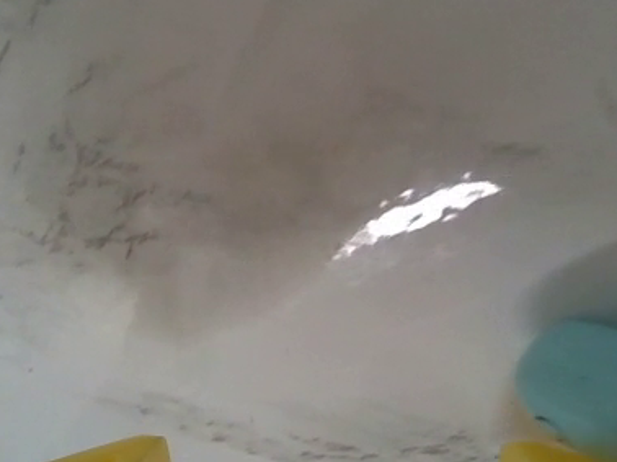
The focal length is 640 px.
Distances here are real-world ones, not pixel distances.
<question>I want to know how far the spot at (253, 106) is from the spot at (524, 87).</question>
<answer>0.031 m</answer>
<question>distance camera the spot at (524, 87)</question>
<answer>0.064 m</answer>
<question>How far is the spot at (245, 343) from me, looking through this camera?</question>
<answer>0.104 m</answer>
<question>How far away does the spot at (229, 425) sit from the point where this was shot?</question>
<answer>0.120 m</answer>
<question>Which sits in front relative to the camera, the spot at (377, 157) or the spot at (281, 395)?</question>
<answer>the spot at (377, 157)</answer>
